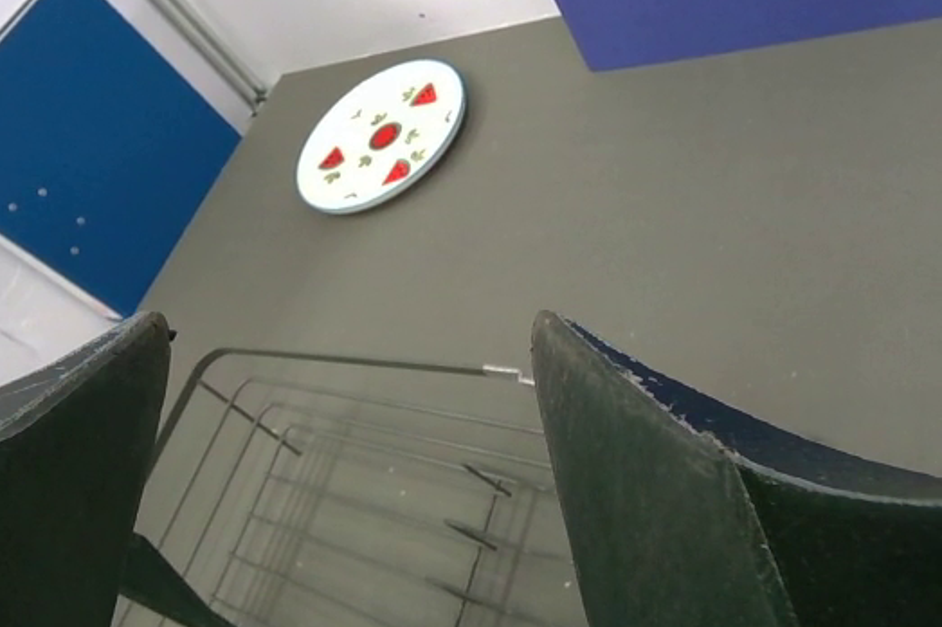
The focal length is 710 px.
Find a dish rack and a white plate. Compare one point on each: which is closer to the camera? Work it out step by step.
Dish rack: pixel (364, 508), depth ~ 49.4 cm
White plate: pixel (389, 130), depth ~ 75.0 cm
Depths: 49.4 < 75.0
Answer: dish rack
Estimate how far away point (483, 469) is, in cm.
46.1
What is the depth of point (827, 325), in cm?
39.3
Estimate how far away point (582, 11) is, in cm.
58.2
